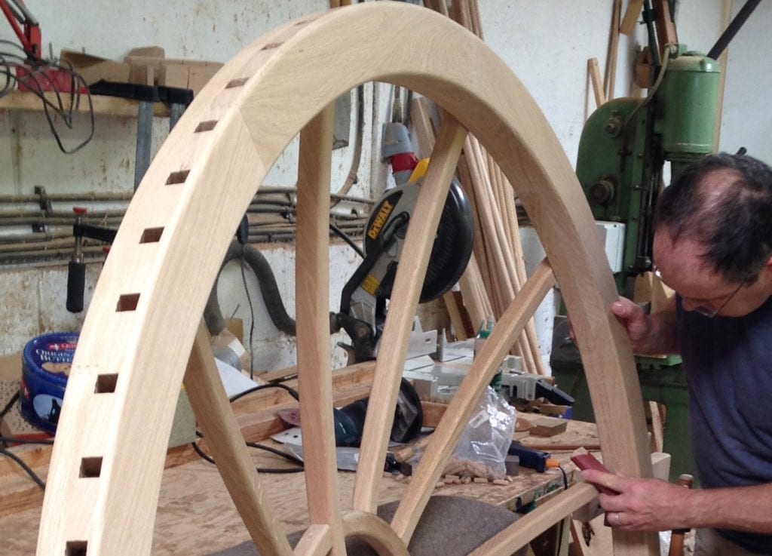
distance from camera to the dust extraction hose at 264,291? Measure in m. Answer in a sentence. It's 3.18m away.
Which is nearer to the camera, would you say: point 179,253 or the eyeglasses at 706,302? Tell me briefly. Point 179,253, I think.
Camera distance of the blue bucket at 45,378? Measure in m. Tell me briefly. 2.28m from the camera.
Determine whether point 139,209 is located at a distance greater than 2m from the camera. no
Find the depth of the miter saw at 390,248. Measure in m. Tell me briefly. 2.63m.
